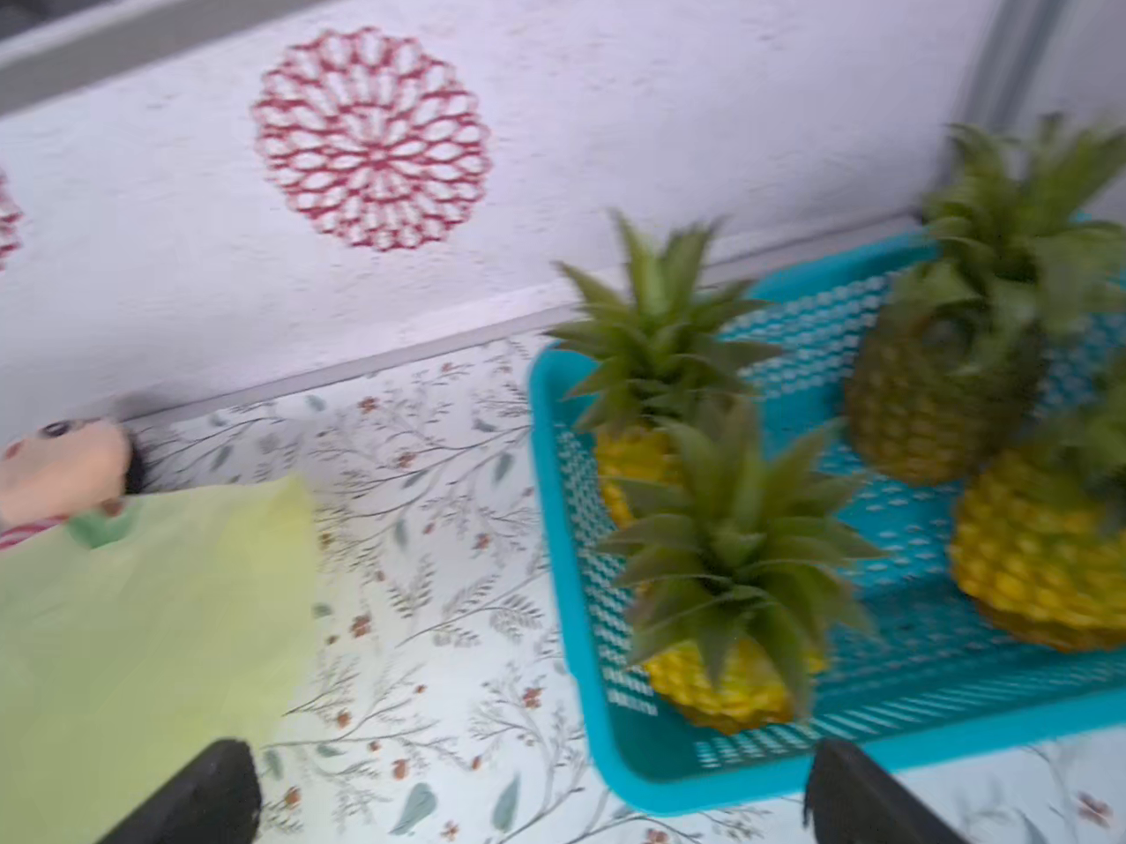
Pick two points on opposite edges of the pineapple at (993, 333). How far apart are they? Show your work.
True span ≈ 19.0 cm
Opposite edges: (929, 484), (1082, 129)
Span in the image = √((1082 − 929)² + (484 − 129)²) = 387 px
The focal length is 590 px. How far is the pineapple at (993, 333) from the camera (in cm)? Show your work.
Depth = focal length × true span / span in the image = 590 × 19.0 / 387 = 29.0 cm
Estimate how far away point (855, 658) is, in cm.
36.3
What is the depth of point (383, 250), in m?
0.53
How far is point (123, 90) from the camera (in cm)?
40.1
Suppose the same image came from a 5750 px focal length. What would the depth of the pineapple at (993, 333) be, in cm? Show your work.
Depth = focal length × true span / span in the image = 5750 × 19.0 / 387 = 282.3 cm
